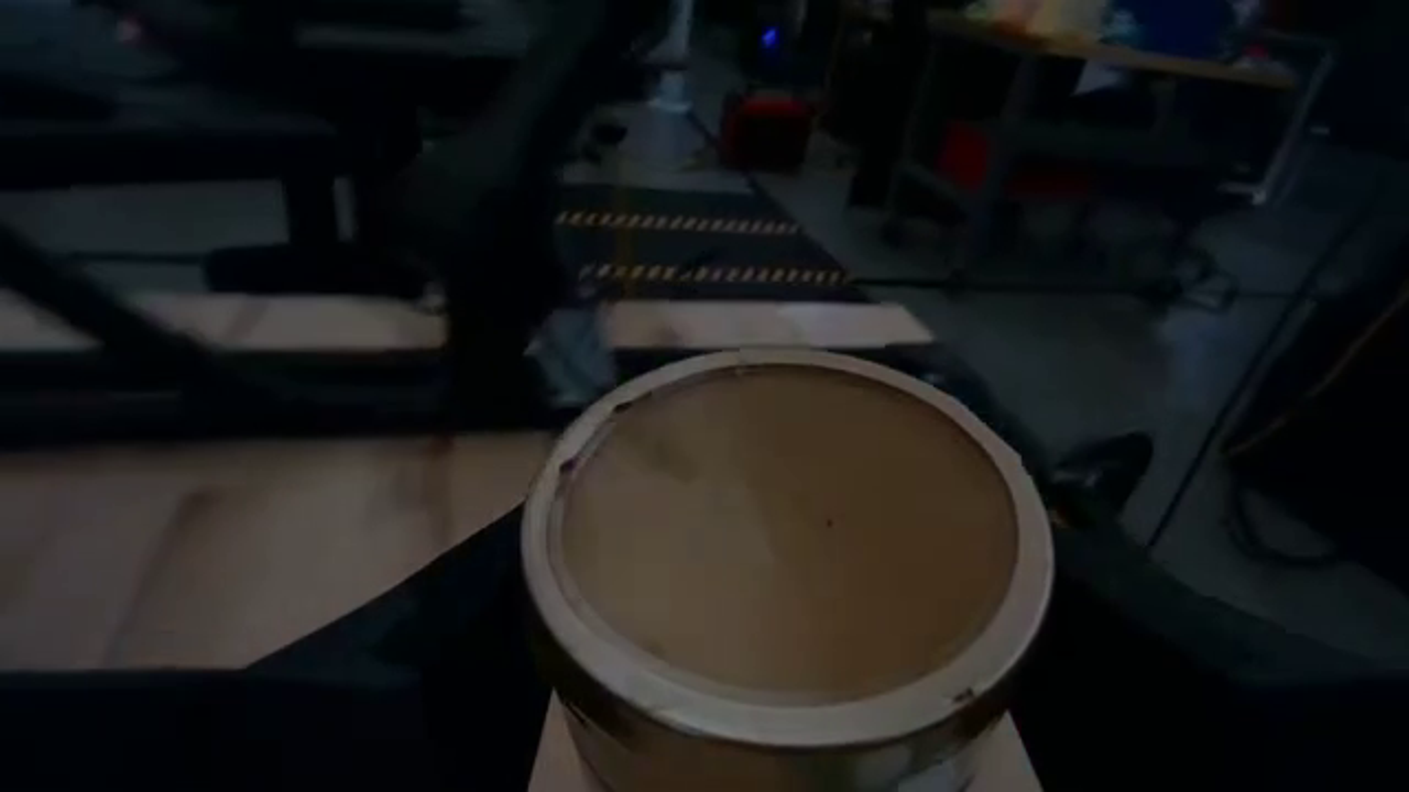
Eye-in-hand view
Give me the width of the lid, please.
approx. 58 millimeters
Along the viewing direction, how far away is the lid?
approx. 94 millimeters
